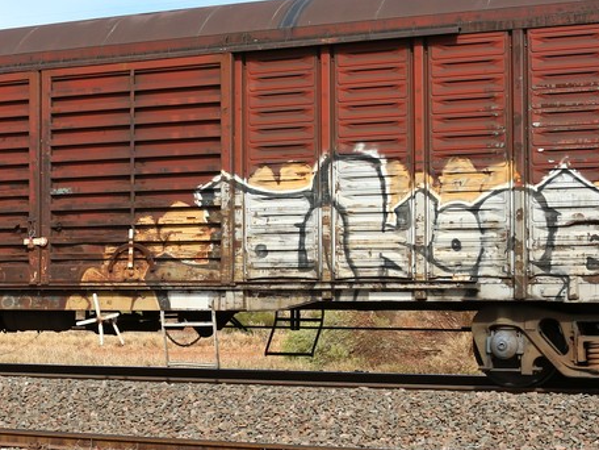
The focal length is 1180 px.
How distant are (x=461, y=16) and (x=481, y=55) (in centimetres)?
43

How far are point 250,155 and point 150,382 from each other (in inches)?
102

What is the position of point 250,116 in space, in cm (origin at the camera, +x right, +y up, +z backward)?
(-51, 110, -1205)

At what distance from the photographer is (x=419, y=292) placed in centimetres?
1137

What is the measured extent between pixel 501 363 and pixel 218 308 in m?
2.92

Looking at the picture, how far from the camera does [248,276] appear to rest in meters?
12.0

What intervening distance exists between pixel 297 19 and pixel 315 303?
2.88 metres

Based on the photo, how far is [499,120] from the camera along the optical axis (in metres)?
11.2

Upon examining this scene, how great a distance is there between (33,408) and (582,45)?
631 cm

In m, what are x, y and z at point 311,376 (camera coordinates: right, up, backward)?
(0.14, -1.72, -13.28)

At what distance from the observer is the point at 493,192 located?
11.2 meters

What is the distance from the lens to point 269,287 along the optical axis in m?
11.9

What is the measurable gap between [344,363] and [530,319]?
11.4 m

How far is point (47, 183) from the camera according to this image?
42.4 ft

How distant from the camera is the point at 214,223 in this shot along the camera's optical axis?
12.2 meters

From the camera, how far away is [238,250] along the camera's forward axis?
473 inches

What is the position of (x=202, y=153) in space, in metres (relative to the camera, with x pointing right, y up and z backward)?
(-1.01, 0.74, -12.22)

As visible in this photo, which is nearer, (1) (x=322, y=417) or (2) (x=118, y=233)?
(1) (x=322, y=417)

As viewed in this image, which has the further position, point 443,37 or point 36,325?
point 36,325

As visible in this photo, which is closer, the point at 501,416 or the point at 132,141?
the point at 501,416

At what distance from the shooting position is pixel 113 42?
1275cm
